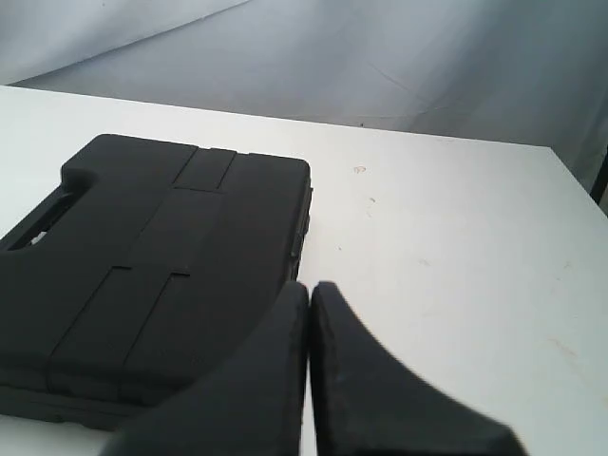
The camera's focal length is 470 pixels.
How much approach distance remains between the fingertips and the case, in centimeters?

18.2 cm

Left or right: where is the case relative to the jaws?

left

